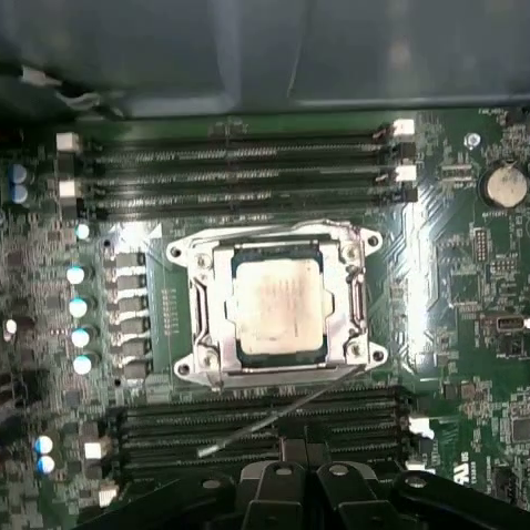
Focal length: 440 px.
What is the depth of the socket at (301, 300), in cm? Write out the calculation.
Physical size ≈ 8.3 cm
Endpoints: (190, 307), (365, 297)
Apparent size = √((365 - 190)² + (307 - 297)²) = 175 px
Distance = focal length × physical size / apparent size = 440 × 8.3 / 175 = 20.9 cm
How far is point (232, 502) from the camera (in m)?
0.10
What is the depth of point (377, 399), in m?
0.21
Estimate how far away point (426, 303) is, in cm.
21.9
